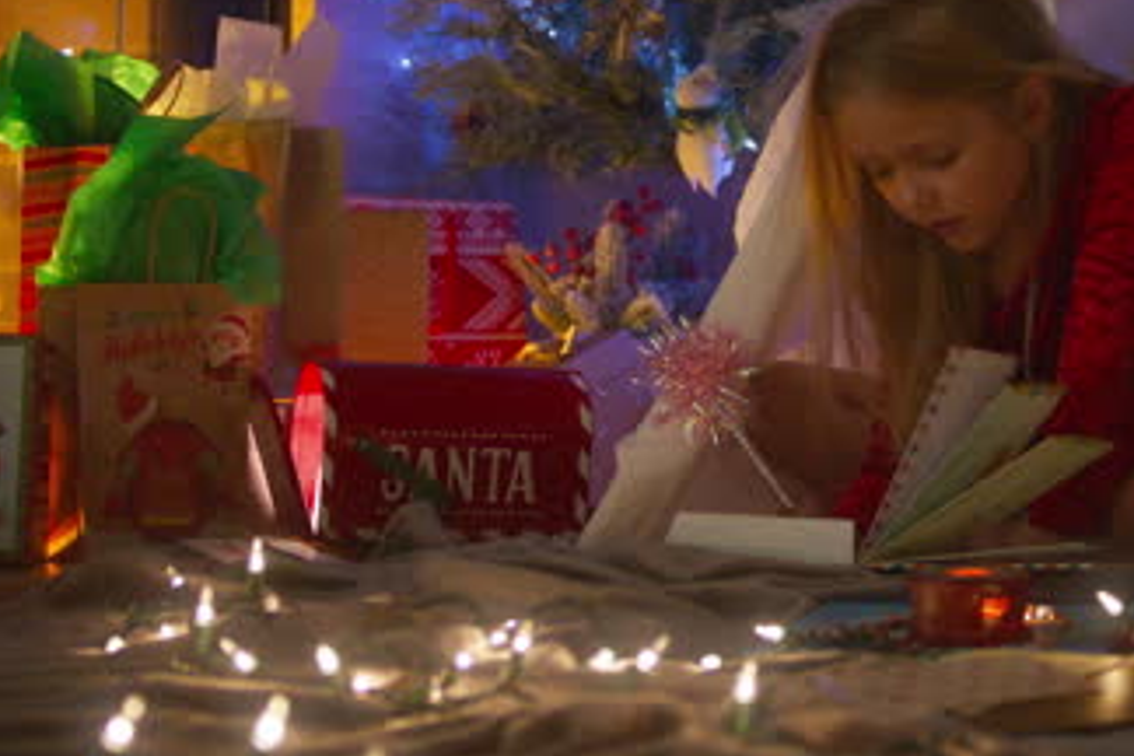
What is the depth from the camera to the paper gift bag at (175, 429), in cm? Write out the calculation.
Opposite edges: (44, 295), (308, 531)
Real size across the view ≈ 40.6 cm
Size in pixels = √((308 - 44)² + (531 - 295)²) = 354 px
Focal length ≈ 2380 px
Depth = focal length × real size / size in pixels = 2380 × 40.6 / 354 = 273.0 cm
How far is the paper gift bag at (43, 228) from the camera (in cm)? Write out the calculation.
Opposite edges: (95, 146), (19, 330)
Real size across the view ≈ 24.7 cm
Size in pixels = √((95 - 19)² + (330 - 146)²) = 199 px
Depth = focal length × real size / size in pixels = 2380 × 24.7 / 199 = 295.4 cm
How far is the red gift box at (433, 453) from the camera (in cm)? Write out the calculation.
Opposite edges: (308, 485), (590, 491)
Real size across the view ≈ 33.3 cm
Size in pixels = √((590 - 308)² + (491 - 485)²) = 282 px
Depth = focal length × real size / size in pixels = 2380 × 33.3 / 282 = 281.0 cm
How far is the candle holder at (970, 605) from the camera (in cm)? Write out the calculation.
Opposite edges: (908, 604), (1031, 604)
Real size across the view ≈ 10.5 cm
Size in pixels = 1031 - 908 = 123 px
Depth = focal length × real size / size in pixels = 2380 × 10.5 / 123 = 203.2 cm
